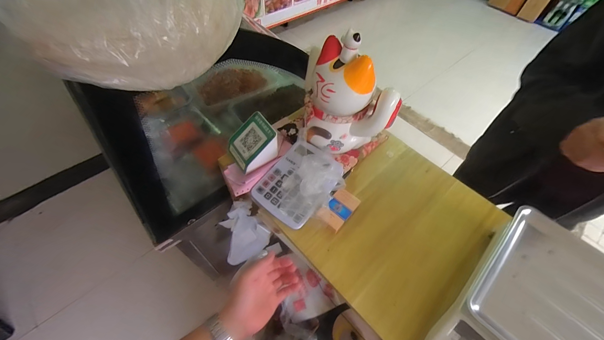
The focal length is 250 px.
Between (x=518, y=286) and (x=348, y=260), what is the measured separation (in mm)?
268

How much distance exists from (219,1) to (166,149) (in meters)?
0.622

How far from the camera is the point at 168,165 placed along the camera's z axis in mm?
849

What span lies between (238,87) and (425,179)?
2.574 ft

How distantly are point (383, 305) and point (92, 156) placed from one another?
183.6 cm

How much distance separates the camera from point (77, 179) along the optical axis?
1534 millimetres

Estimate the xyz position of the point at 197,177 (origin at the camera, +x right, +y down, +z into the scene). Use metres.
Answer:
(-0.306, 0.022, 0.750)

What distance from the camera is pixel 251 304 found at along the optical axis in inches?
16.70

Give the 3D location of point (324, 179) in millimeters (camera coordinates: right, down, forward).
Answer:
(48, 19, 533)

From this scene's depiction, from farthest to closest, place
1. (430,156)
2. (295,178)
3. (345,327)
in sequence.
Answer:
(430,156) > (345,327) > (295,178)

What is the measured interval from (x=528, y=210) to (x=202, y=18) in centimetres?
59.8

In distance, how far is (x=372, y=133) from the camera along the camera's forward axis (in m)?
0.533

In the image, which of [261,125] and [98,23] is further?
[261,125]

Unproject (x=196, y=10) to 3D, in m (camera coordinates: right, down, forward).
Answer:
(-0.132, -0.199, 0.318)

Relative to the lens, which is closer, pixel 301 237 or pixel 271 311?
pixel 271 311

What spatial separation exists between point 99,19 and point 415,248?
0.604 metres

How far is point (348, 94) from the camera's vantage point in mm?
487

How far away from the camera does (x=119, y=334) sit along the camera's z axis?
4.270 ft

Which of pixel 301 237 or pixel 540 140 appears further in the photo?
pixel 540 140

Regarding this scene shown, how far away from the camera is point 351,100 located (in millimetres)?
499

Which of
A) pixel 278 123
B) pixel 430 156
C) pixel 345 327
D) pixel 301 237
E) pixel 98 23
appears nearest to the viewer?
pixel 98 23

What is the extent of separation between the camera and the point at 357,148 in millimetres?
632

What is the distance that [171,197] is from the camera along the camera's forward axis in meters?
0.772
